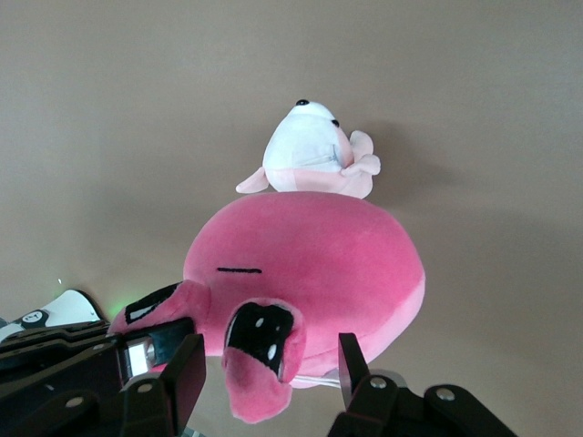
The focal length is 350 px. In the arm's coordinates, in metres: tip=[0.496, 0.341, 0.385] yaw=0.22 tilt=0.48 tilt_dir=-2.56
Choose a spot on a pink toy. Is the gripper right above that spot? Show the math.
Pink toy: pixel (288, 270)
Where the gripper would land: (270, 348)
Error right in the picture ≈ -0.009 m, ignoring height (the point only appears right of the landing spot because of the viewpoint)
Error up in the picture ≈ 0.023 m
Picture right, in the arm's axes = (cos(yaw), sin(yaw)) = (cos(0.22), sin(0.22)) = (0.976, 0.218)
Picture up, in the arm's axes = (-sin(yaw), cos(yaw)) = (-0.218, 0.976)
Move = error right × picture right + error up × picture up = -0.009 × (0.976, 0.218) + 0.023 × (-0.218, 0.976) = (-0.014, 0.020) m
Goal = tip + move = (0.496, 0.341) + (-0.014, 0.020) = (0.482, 0.361) m
Length of the move = √((-0.014)² + 0.020²) = 0.024 m
Lined up (within 0.02 m)? 0.024 ≥ 0.02, so no
